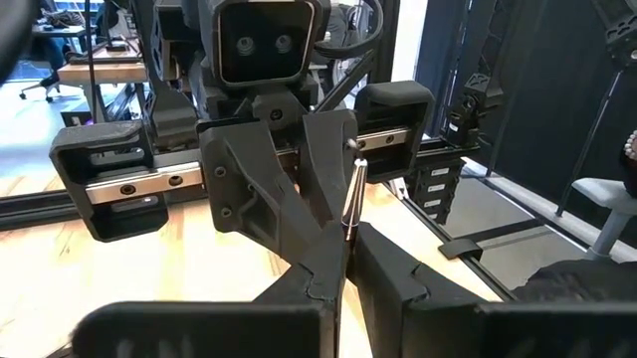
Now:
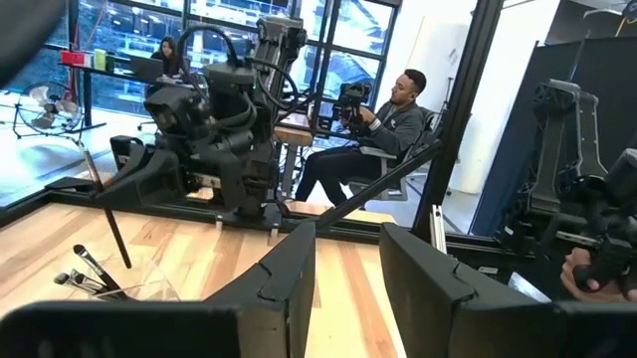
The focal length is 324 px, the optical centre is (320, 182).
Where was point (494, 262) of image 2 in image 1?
[444, 162]
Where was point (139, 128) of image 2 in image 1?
[23, 97]
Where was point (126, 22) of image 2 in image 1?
out of view
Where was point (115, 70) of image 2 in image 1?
out of view
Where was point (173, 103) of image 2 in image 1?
moved
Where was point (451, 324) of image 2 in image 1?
on the gripper
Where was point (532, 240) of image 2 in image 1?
[477, 131]
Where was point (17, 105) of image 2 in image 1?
out of view
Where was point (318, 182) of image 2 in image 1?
hidden
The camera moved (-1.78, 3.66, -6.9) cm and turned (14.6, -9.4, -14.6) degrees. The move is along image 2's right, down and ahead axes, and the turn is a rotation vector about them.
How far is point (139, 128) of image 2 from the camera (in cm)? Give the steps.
In image 1: (23, 97)
Lens distortion: small
With the camera's turn undone = (23, 97) rotated by (-14.6, 9.4, 14.6) degrees = (136, 132)
Shift in y = 132 - 128 = 4 px, too small to triangulate
Depth by eye ≈ 394.1 cm
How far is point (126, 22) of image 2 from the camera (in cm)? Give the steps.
In image 1: out of view, so can't triangulate
Depth by eye ≈ 376.0 cm
